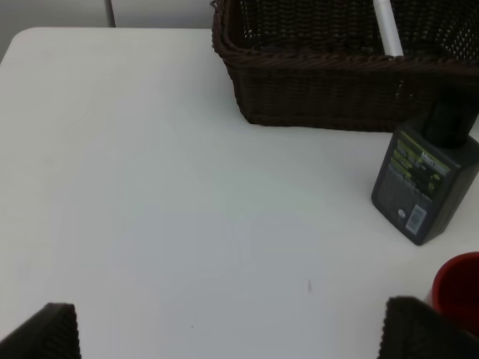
1. How far does the deep dark brown wicker basket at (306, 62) sit from the gripper fingertips? [metres] Tell me briefly.
Something like 0.381 m.
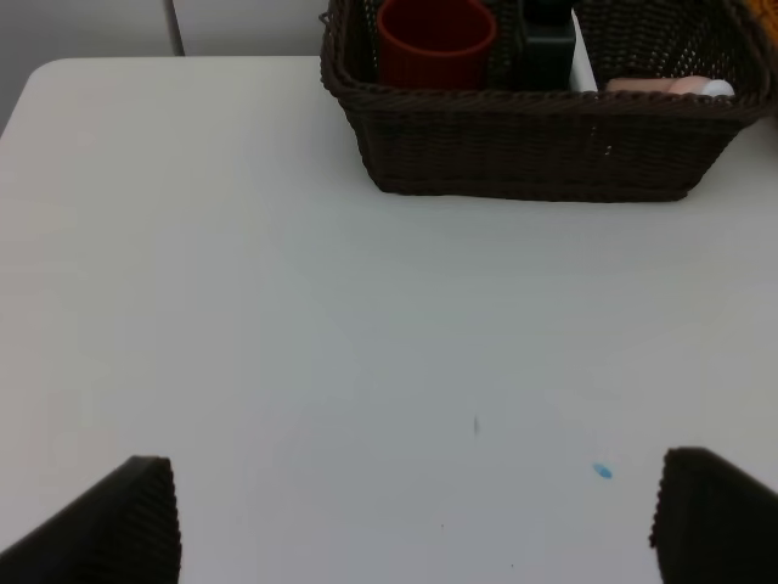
2. How far does the dark basket at (596, 146) sit from the gripper fingertips? [metres] Tell me briefly.
Something like 0.395 m.
